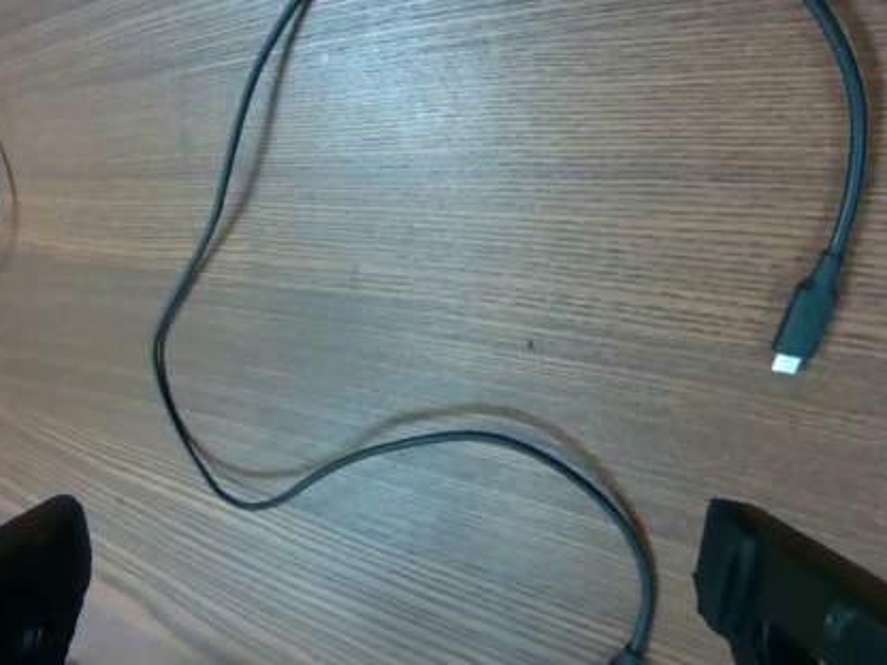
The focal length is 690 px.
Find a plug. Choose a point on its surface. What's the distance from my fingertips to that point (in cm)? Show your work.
Where the fingertips would meet: pixel (405, 533), depth ≈ 9.5 cm
Plug: pixel (809, 312), depth ≈ 21.1 cm
Ahead = object depth - fingertip depth = 21.1 - 9.5 = 11.6 cm
Right of the fingertips ≈ 12.4 cm
Down from the fingertips ≈ -2.5 cm
Straight-line distance = sqrt(ahead^2 + right^2 + down^2) = sqrt(11.6^2 + 12.4^2 + (-2.5)^2) = 17.2 cm
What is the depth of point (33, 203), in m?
0.435
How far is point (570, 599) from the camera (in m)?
0.285
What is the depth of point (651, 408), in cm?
24.8
